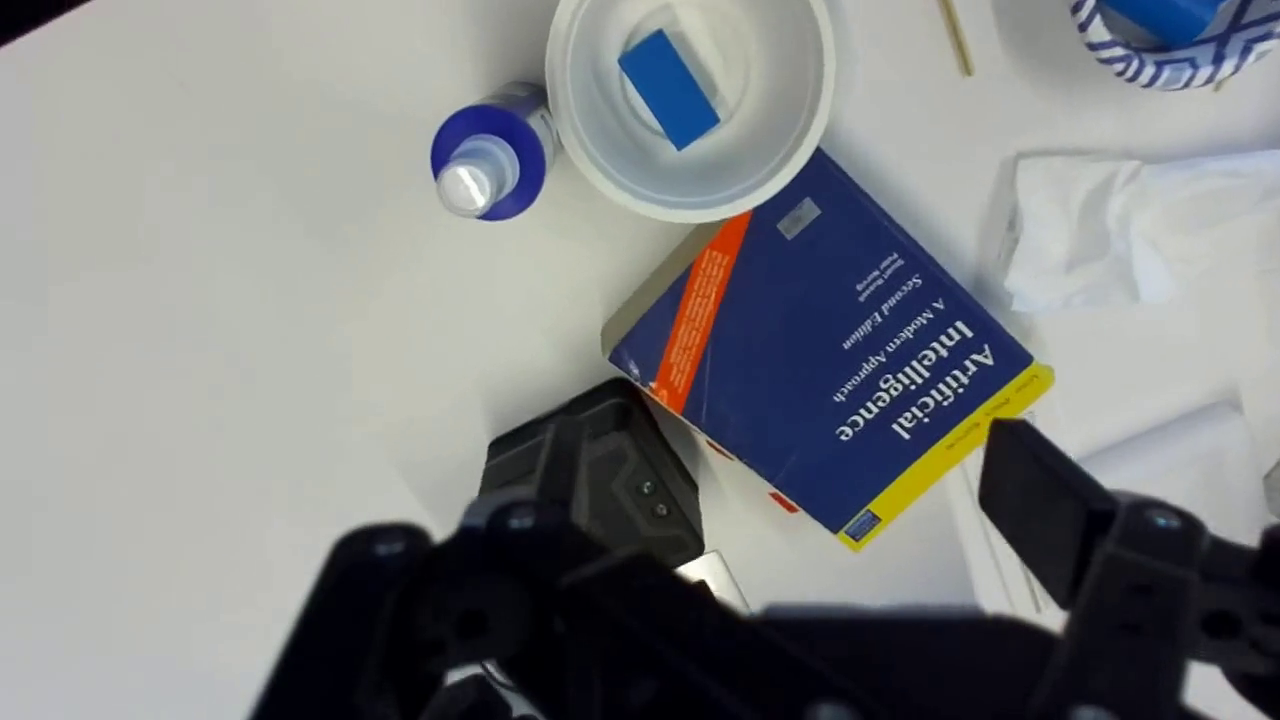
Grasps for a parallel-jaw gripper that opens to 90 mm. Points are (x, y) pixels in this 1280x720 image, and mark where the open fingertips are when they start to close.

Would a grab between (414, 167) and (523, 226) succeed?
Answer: Yes

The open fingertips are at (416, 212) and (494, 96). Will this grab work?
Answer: Yes

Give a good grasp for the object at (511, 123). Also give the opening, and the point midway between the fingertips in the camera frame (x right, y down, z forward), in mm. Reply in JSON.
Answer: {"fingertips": [[478, 90], [487, 249]], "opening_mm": 67, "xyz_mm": [-70, -82, 316]}

